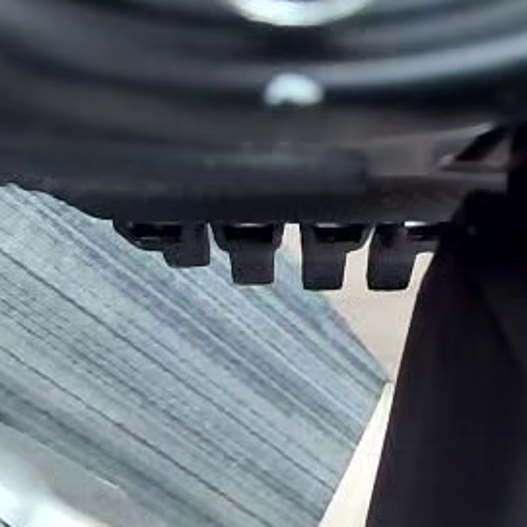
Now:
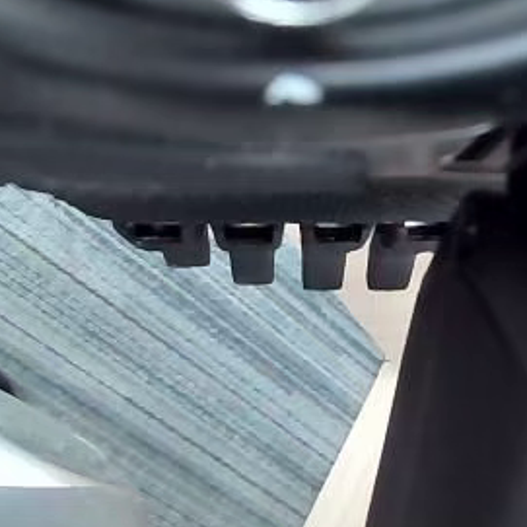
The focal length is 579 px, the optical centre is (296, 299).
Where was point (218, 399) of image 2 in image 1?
[215, 424]
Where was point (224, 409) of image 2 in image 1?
[221, 434]
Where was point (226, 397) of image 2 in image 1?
[223, 421]
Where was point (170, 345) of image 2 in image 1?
[164, 366]
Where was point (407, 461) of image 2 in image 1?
on the gripper
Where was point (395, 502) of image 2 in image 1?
on the gripper
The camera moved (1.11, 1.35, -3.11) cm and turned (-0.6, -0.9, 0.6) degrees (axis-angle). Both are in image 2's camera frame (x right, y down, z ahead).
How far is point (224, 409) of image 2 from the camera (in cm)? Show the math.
In image 1: (221, 434)
Lens distortion: small
Corrected for the turn = (221, 434) rotated by (0.6, 0.9, -0.6) degrees = (232, 428)
Disparity in y = 428 - 409 = 19 px
Pixels from centre = 428 - 299 = 129 px
Depth = (focal length · move down - pixels from centre · move ahead) / disparity = (579 · 1.35 - 129 · (-3.11)) / 19 = (781.65 - (-401.19)) / 19 = 1182.84 / 19 = 62.3 cm
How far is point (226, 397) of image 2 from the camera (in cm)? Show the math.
In image 1: (223, 421)
Lens distortion: small
Corrected for the turn = (223, 421) rotated by (0.6, 0.9, -0.6) degrees = (234, 415)
Disparity in y = 415 - 397 = 18 px
Pixels from centre = 415 - 299 = 116 px
Depth = (focal length · move down - pixels from centre · move ahead) / disparity = (579 · 1.35 - 116 · (-3.11)) / 18 = (781.65 - (-360.76)) / 18 = 1142.41 / 18 = 63.5 cm
